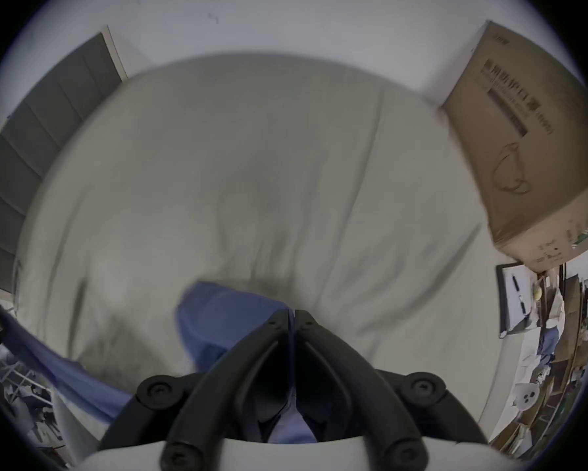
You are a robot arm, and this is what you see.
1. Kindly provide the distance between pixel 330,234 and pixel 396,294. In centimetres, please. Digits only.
11.7
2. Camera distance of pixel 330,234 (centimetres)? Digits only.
23.2
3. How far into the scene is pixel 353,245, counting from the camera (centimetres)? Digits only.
22.9
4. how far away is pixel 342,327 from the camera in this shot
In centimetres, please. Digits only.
19.3
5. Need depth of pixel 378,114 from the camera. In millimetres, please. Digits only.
352
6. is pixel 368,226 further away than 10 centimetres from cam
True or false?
True.
